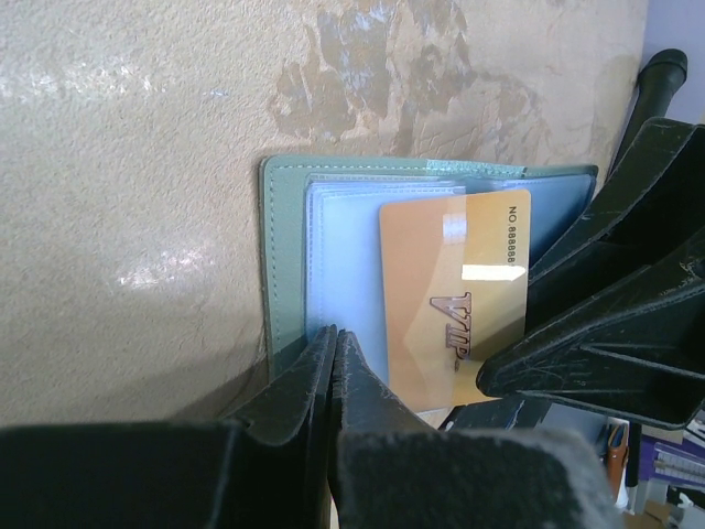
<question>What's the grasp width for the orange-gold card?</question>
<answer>roughly 4.9 cm</answer>
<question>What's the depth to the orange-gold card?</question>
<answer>I'd estimate 14.2 cm.</answer>
